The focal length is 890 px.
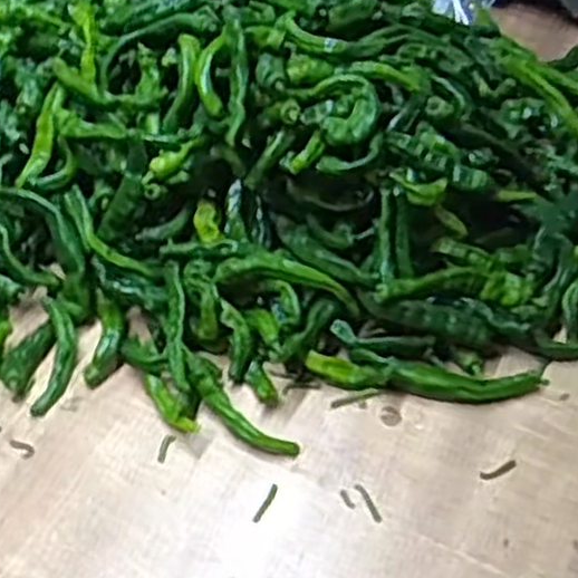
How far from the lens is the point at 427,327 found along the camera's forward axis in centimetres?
76.1

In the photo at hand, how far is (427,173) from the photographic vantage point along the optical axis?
80.2 centimetres

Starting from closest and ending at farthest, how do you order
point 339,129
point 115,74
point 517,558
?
1. point 517,558
2. point 339,129
3. point 115,74

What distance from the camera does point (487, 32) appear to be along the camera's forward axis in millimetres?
1109

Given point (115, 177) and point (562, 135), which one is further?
point (562, 135)

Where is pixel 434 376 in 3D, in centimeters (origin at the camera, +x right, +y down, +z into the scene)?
(12.1, 7.3, 76.2)

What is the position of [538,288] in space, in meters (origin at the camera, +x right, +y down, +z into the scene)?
(0.218, -0.001, 0.800)

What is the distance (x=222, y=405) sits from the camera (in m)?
0.755

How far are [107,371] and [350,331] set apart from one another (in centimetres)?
22.0

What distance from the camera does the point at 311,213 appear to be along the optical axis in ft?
2.684

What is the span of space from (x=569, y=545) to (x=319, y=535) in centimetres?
18.4

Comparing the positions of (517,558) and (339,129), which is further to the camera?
(339,129)

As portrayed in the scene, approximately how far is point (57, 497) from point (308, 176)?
1.152ft

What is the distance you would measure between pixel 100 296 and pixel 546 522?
0.432 metres

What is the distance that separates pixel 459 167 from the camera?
2.617 feet

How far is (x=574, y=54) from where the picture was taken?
109.4cm

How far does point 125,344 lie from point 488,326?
1.038 feet

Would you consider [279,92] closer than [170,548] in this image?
No

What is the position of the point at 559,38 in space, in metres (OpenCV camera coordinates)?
(0.337, -0.314, 1.122)

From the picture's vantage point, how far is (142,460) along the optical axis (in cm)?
74.3

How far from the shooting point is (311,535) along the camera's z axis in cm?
69.3

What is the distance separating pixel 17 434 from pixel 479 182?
1.519 feet

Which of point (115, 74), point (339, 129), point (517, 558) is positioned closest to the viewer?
point (517, 558)
